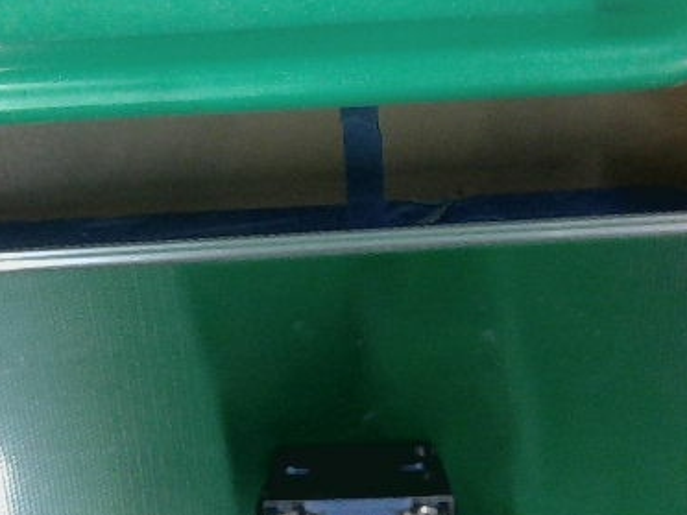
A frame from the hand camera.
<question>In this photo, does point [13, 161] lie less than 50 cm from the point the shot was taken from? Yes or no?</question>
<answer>yes</answer>
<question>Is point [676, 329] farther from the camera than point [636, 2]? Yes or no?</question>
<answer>no</answer>
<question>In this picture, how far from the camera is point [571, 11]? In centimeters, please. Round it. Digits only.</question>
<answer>22</answer>
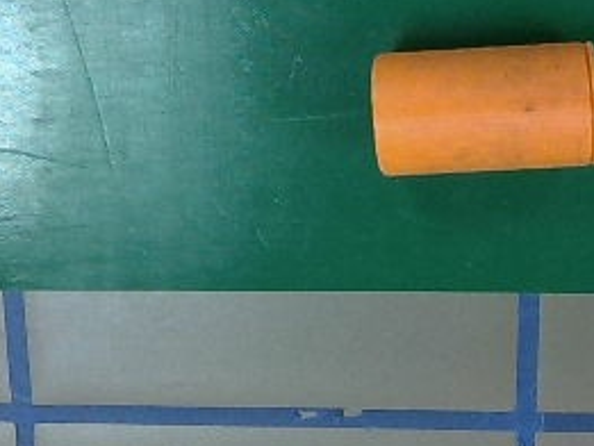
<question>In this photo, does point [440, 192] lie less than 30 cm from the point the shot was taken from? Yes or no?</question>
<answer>no</answer>
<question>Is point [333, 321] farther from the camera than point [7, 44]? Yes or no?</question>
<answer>yes</answer>
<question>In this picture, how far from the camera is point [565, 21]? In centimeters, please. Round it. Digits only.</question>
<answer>39</answer>
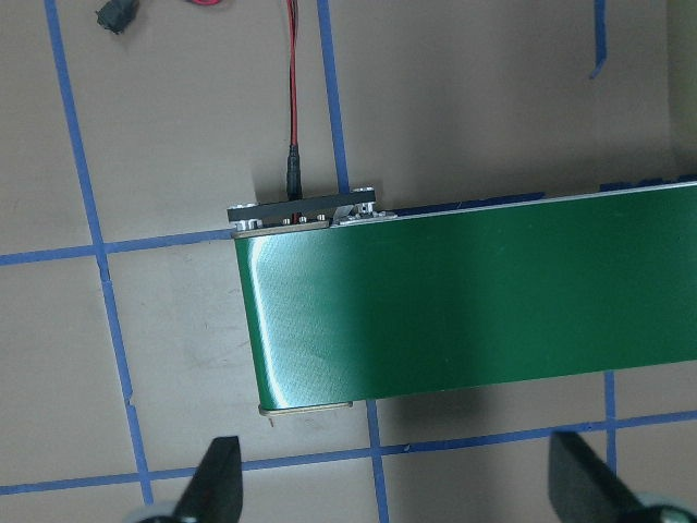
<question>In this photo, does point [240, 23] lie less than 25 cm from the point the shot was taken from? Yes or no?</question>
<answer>no</answer>
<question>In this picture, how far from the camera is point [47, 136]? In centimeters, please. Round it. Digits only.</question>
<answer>46</answer>
